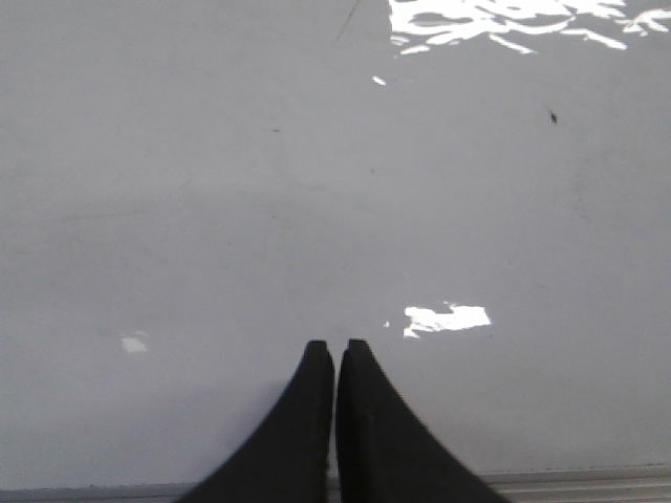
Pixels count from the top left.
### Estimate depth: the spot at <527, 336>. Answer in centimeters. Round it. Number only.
14

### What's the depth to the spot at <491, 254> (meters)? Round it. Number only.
0.14

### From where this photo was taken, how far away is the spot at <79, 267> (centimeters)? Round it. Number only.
15

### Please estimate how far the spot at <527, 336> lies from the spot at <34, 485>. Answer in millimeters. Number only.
142

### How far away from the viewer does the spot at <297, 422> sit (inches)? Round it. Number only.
3

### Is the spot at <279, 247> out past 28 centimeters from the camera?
No

